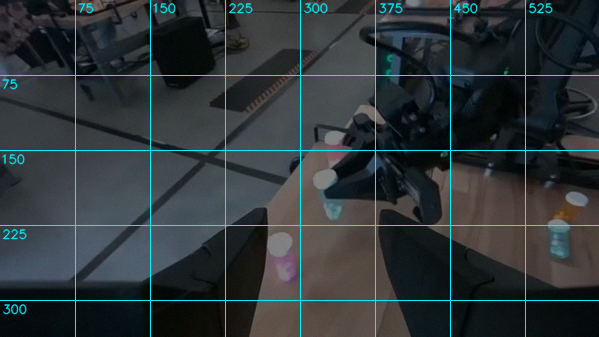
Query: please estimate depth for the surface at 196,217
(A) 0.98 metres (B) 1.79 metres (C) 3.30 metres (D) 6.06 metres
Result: B
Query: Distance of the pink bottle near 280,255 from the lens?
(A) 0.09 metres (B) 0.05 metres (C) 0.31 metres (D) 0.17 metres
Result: C
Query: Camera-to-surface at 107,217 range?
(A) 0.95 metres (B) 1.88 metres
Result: B
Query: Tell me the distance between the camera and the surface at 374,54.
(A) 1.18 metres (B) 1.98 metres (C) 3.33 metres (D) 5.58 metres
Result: C
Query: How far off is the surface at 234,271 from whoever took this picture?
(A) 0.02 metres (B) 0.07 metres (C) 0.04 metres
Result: B
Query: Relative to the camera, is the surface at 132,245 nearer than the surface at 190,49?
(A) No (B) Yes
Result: B
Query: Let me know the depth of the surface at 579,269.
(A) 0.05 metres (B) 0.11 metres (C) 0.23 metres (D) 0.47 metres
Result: D
